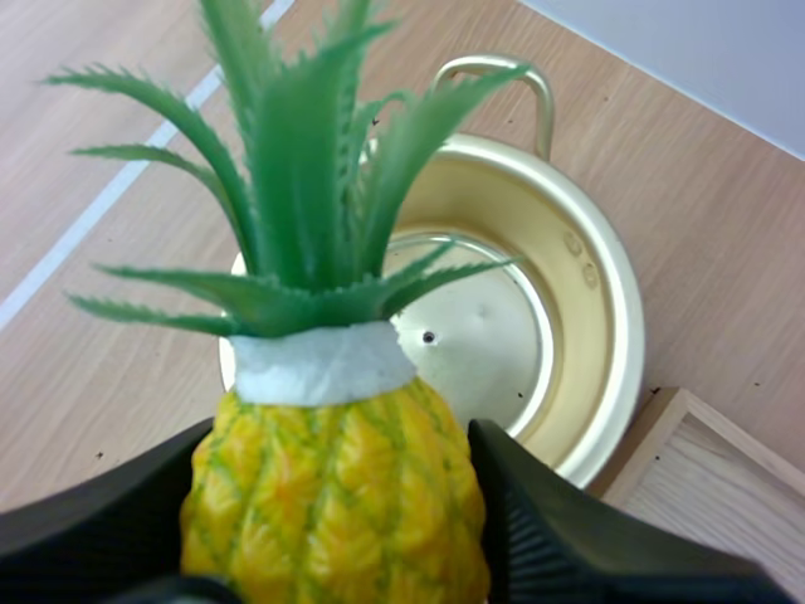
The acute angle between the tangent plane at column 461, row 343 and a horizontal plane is 5 degrees.
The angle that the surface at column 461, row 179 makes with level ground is 72 degrees.
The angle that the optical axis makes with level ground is 76 degrees.
